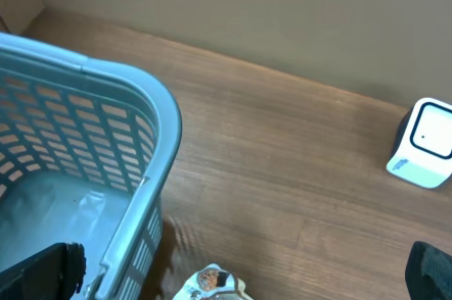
[request] How much approach distance remains between the fingertips and the basket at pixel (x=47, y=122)?
[reply] 28.0 centimeters
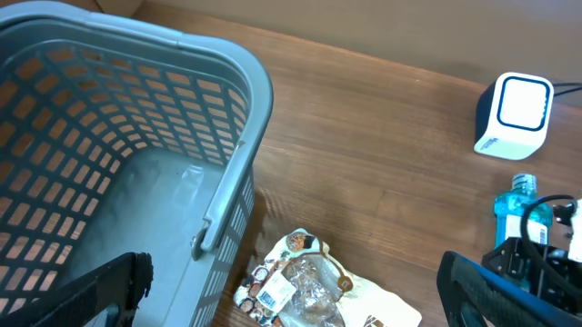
[request] How much approach distance remains between the fingertips and the basket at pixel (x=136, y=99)?
[reply] 30.1 centimeters
